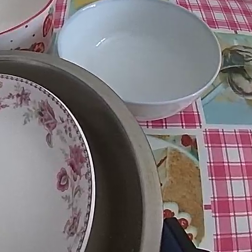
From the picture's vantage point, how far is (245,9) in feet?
1.030

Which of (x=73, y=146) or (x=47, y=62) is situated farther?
(x=47, y=62)

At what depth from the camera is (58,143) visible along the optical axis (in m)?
0.158

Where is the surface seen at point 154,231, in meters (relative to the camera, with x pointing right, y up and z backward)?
(0.013, -0.042, -0.112)

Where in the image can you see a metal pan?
[110, 168]

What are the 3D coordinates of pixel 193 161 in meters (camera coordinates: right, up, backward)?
(0.049, -0.025, -0.204)

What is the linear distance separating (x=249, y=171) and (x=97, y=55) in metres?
0.143

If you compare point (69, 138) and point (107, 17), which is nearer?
point (69, 138)

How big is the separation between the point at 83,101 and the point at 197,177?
9.7cm

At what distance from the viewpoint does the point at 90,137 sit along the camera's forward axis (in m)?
0.147

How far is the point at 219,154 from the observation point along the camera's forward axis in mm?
208

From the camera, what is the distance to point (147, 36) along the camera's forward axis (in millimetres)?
231

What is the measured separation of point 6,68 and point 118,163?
3.97 inches

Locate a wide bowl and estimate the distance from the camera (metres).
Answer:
[138,54], 0.225 metres

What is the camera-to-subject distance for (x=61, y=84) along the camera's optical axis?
16.5 cm

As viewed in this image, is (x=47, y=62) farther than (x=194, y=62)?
No

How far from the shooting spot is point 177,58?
8.54 inches

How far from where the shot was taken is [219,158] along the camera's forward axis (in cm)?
20.6

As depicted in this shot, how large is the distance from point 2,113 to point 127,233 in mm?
116
